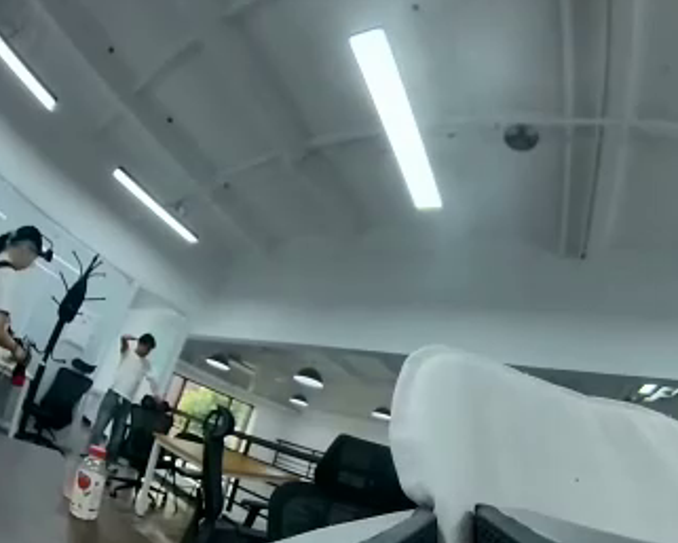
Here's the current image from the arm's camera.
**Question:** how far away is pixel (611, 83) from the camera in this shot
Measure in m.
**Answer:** Roughly 1.467 meters.

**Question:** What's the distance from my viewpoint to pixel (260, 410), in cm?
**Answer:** Roughly 626.2 centimeters.

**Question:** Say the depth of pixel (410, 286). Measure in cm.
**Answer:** Roughly 338.5 centimeters.

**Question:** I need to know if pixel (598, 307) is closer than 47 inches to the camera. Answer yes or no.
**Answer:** No.

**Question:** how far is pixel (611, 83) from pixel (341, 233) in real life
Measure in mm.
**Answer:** Roughly 3427 millimeters.

